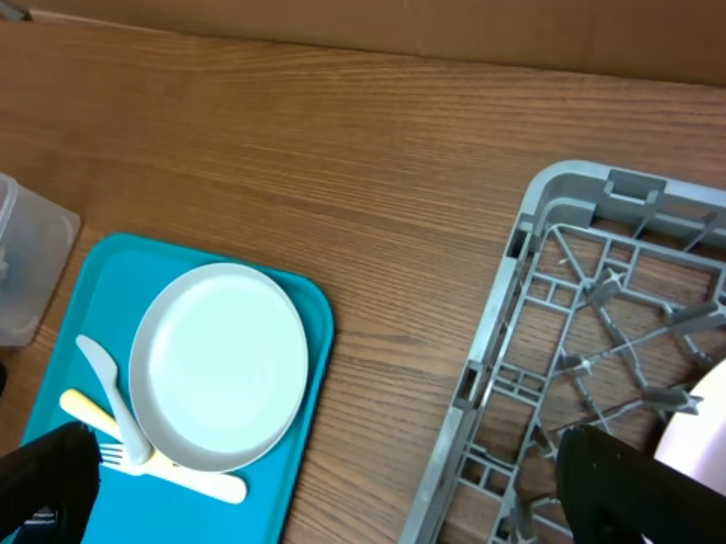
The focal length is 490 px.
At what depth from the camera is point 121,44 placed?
59.4 centimetres

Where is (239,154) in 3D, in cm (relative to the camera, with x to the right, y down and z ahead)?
(-12.8, -12.2, 50.2)

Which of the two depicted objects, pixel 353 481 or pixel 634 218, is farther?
pixel 353 481

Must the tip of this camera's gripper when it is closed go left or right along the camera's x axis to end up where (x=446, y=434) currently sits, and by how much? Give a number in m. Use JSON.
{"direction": "right", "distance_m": 0.055}

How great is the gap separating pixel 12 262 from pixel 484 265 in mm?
456

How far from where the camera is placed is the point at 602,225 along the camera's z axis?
38.2 cm

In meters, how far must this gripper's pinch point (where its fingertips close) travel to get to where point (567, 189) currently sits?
0.279

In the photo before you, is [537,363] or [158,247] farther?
[158,247]

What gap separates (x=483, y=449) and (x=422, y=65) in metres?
0.339

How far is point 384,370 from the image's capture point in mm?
410

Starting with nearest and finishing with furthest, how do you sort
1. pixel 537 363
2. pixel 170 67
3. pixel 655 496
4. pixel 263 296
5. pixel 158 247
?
pixel 655 496, pixel 537 363, pixel 263 296, pixel 158 247, pixel 170 67

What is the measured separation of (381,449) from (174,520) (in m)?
0.204

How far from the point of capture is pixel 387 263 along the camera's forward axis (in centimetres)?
43.0

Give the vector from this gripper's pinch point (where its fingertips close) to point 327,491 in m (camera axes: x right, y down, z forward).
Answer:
(-0.022, 0.146, 0.307)

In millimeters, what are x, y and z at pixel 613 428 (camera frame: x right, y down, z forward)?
(174, 109, 354)

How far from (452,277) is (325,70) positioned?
250 millimetres

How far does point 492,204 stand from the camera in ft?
1.362

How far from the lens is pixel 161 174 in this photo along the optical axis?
52.7 cm

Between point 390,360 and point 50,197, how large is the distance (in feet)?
1.528

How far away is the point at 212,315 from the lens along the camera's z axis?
1.512ft

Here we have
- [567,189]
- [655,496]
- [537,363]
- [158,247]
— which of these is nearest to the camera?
[655,496]

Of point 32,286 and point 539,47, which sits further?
point 32,286

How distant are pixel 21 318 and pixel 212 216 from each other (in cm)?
23.9

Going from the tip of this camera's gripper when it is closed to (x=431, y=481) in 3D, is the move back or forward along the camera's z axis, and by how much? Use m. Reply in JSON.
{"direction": "forward", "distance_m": 0.190}

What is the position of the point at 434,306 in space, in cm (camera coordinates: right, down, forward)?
(5.8, 2.8, 41.0)

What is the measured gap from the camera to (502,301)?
29.2 cm

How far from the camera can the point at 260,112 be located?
0.506 metres
